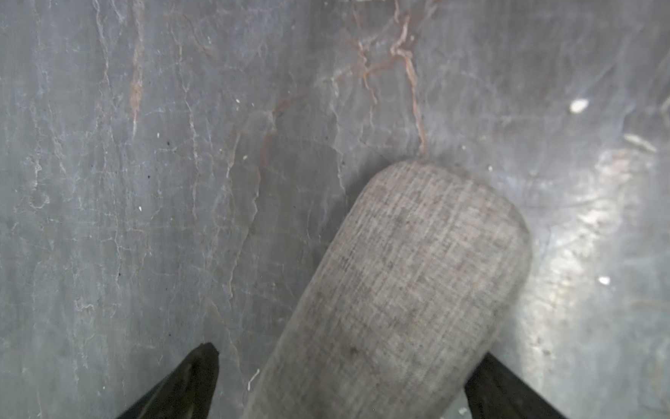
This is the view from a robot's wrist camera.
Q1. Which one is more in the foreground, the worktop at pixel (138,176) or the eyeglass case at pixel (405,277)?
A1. the eyeglass case

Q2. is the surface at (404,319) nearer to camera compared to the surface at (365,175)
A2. yes

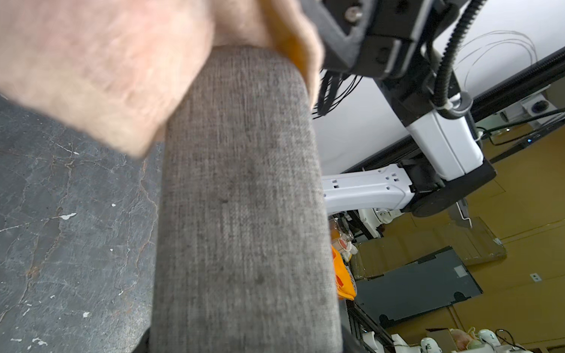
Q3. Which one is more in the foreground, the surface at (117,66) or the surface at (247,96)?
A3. the surface at (117,66)

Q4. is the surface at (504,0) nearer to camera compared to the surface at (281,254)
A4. no

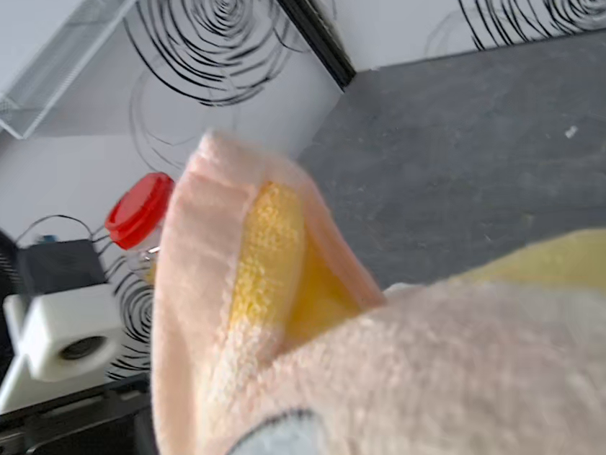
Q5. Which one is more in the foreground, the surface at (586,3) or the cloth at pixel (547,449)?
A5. the cloth at pixel (547,449)

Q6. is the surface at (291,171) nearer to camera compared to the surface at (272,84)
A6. yes

